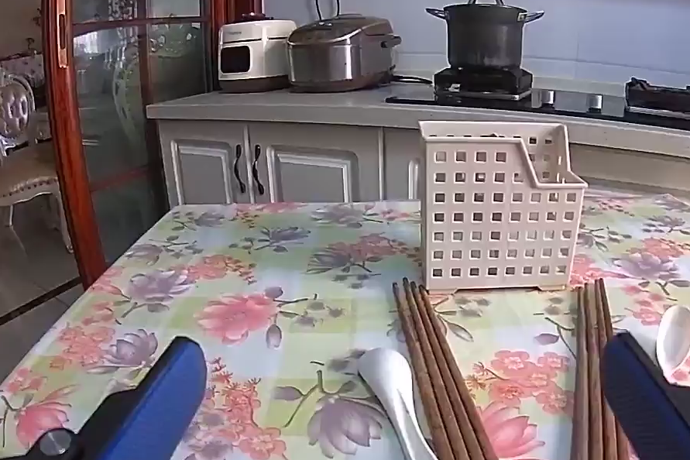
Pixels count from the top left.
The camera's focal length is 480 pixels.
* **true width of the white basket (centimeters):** 14.5
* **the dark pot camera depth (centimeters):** 106.4
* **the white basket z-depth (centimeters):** 40.6
